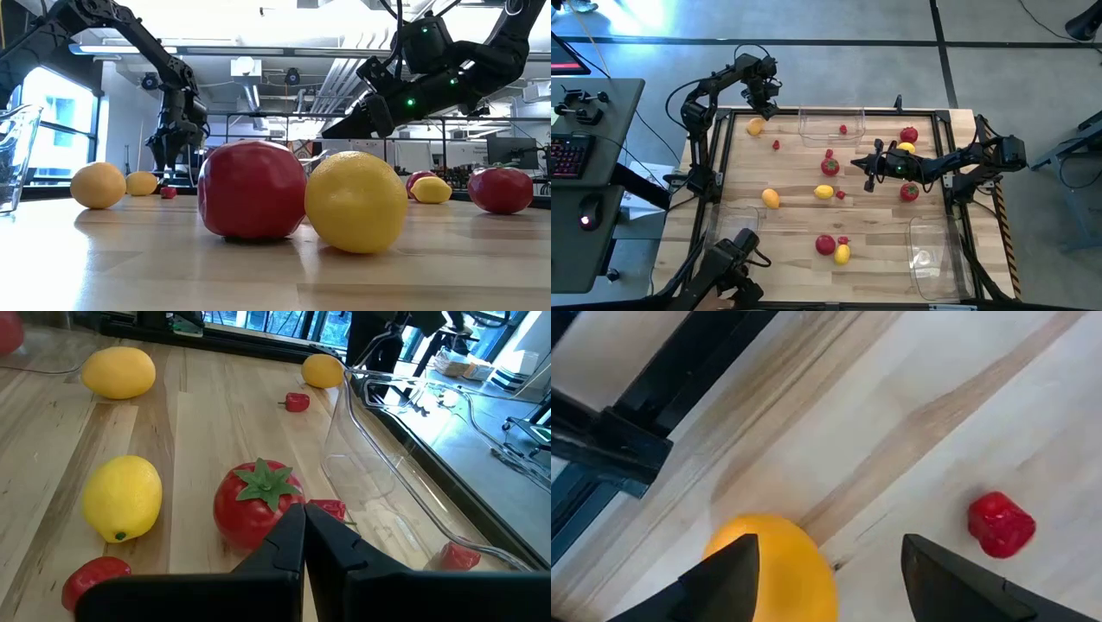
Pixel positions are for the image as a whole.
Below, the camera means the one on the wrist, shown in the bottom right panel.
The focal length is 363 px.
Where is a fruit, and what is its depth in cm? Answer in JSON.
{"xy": [777, 587], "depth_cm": 14.2}
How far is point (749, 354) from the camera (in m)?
0.133
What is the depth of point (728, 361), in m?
0.117
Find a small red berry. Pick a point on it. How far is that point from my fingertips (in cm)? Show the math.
Where the fingertips would meet: at (835, 553), depth: about 11.0 cm
Small red berry: at (1000, 523), depth: about 16.7 cm
Forward = object depth - fingertip depth = 16.7 - 11.0 = 5.7 cm
Right of the fingertips: about 8.3 cm
Down from the fingertips: about -0.4 cm
Distance = sqrt(forward^2 + right^2 + down^2) = sqrt(5.7^2 + 8.3^2 + (-0.4)^2) = 10.1 cm
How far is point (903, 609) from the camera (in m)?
0.207
